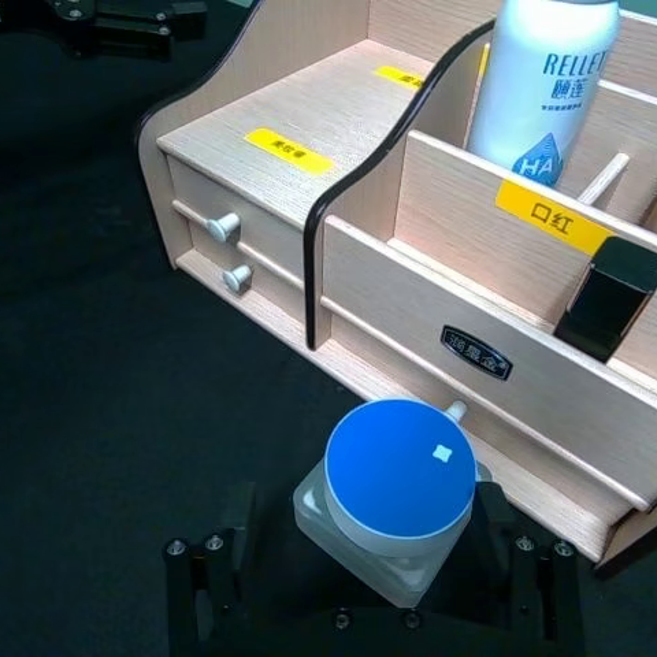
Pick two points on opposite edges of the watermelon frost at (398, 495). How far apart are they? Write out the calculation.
True size ≈ 5.5 cm
Edges: (325, 449), (460, 534)
Size in the image = √((460 - 325)² + (534 - 449)²) = 160 px
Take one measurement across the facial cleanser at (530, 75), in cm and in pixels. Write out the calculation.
True size ≈ 4.2 cm
Edges: (489, 62), (593, 97)
Size in the image = √((593 - 489)² + (97 - 62)²) = 110 px
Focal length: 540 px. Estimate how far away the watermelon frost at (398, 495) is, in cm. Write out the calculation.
Distance = focal length · true size / size in the image = 540 · 5.5 / 160 = 18.6 cm
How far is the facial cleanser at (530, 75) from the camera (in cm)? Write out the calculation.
Distance = focal length · true size / size in the image = 540 · 4.2 / 110 = 20.6 cm
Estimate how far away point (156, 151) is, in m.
0.272
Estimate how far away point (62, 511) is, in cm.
23.0
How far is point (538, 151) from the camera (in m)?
0.218
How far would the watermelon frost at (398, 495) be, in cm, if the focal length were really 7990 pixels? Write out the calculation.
Distance = focal length · true size / size in the image = 7990 · 5.5 / 160 = 274.7 cm
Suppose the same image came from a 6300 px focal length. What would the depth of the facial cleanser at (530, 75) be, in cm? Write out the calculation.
Distance = focal length · true size / size in the image = 6300 · 4.2 / 110 = 240.5 cm
